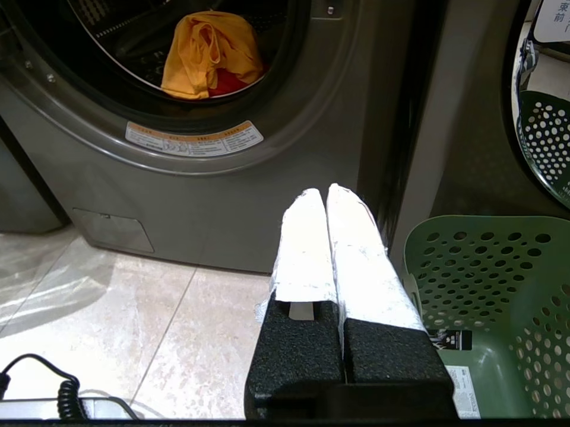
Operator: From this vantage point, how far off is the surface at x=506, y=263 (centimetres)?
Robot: It's about 58.2 centimetres away.
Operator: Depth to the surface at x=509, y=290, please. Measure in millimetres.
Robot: About 629 millimetres.
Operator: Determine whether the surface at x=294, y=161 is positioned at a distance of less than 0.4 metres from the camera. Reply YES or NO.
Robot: NO
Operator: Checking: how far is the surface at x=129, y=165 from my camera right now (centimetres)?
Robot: Around 67.0 centimetres.
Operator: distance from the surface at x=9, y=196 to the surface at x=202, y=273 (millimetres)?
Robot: I get 475 millimetres.
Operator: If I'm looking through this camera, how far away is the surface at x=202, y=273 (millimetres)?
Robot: About 881 millimetres.
